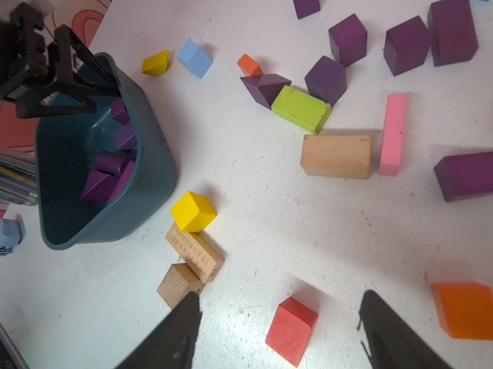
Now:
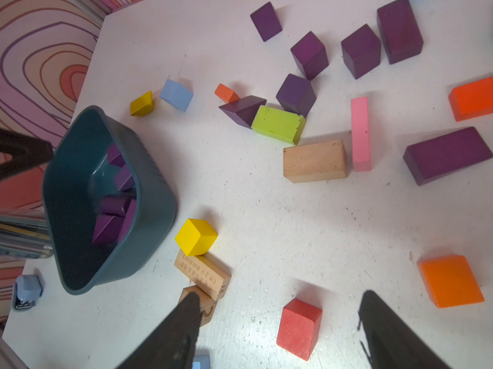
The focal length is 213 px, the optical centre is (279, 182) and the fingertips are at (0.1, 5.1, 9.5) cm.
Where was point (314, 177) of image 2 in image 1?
[332, 172]
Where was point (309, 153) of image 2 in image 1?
[332, 145]
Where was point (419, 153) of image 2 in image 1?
[455, 166]
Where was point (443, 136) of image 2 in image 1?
[483, 154]
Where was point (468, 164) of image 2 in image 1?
out of view
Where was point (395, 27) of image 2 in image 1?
[449, 27]
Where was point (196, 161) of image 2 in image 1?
[205, 133]
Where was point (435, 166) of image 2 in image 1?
[470, 184]
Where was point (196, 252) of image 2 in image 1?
[191, 229]
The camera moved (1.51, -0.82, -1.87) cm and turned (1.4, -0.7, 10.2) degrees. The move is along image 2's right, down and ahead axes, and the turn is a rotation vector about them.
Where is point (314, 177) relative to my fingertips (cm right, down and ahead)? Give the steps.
In image 1: (332, 172)
Lens distortion: small
Corrected for the turn = (332, 172) rotated by (-1.4, 0.7, -10.2) degrees = (333, 168)
Shift in x = 333 - 314 = 19 px
Pixels from centre = 333 - 279 = 54 px
Depth = (focal length * move right - pixels from centre * move ahead) / shift = (213 * 1.51 - 54 * (-1.87)) / 19 = (321.63 - (-100.98)) / 19 = 422.61 / 19 = 22.2 cm
Right of the camera = (x - centre x) * depth / focal length = (314 - 279) * 22.2 / 213 = 3.6 cm
Down from the camera = (y - centre y) * depth / focal length = (177 - 182) * 22.2 / 213 = -0.5 cm
Offset = (right, down, depth) - fingertips = (3.6, -0.5, 22.2) - (0.1, 5.1, 9.5) = (3.5, -5.6, 12.7) cm
Between the fingers? no
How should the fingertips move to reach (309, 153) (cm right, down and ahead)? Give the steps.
In image 1: (332, 145)
Lens distortion: small, but non-square pixels can throw off triangulation
Estimated depth: about 21.1 cm
Right of the camera: about 2.9 cm
Down from the camera: about -2.7 cm
Offset = (right, down, depth) - fingertips = (2.9, -2.7, 21.1) - (0.1, 5.1, 9.5) = (2.8, -7.8, 11.6) cm
Between the fingers? no
